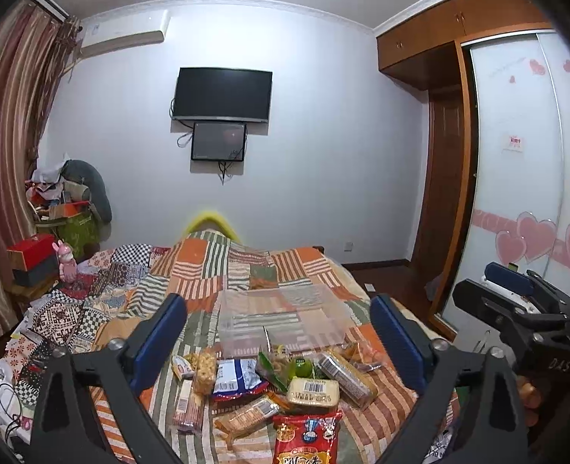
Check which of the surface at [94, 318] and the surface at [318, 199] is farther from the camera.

The surface at [318, 199].

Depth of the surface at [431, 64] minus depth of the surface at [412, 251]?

About -1.03 metres.

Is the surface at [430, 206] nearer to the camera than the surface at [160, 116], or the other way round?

The surface at [160, 116].

